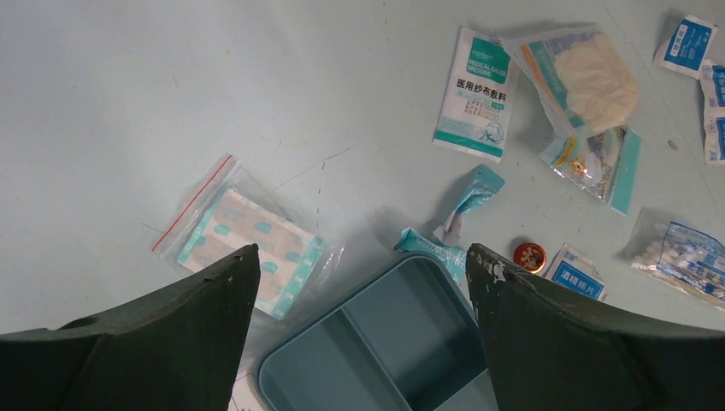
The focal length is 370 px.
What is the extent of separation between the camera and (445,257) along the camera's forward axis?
0.285 meters

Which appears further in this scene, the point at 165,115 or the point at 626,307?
the point at 626,307

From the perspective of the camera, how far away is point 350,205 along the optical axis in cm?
29.0

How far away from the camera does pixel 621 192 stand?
31.5 centimetres

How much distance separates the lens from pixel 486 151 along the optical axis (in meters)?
0.305

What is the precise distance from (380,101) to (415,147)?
0.153 ft

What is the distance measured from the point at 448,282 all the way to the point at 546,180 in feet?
0.423

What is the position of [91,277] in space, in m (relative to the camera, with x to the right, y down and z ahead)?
(-0.197, 0.052, 0.262)

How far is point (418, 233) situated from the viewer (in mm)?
296

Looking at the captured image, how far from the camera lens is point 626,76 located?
30.5cm

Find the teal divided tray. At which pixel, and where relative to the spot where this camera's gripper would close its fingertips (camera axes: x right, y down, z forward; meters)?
(385, 342), offset (0.017, 0.087, 0.138)

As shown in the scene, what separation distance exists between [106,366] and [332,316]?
0.229m

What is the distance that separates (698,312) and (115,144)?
0.509m

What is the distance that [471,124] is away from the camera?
0.303 meters

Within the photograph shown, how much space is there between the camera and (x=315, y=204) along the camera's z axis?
0.939 ft

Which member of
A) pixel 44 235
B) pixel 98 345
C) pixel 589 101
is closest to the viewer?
pixel 98 345

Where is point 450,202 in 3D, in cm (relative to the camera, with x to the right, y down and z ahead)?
(7.0, -0.3, 30.1)

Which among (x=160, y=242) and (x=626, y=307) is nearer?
(x=160, y=242)
